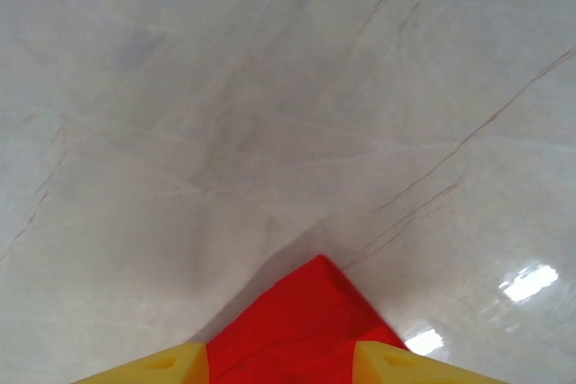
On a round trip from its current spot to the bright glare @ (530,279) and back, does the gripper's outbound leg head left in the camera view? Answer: No
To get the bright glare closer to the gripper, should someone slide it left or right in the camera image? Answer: Left
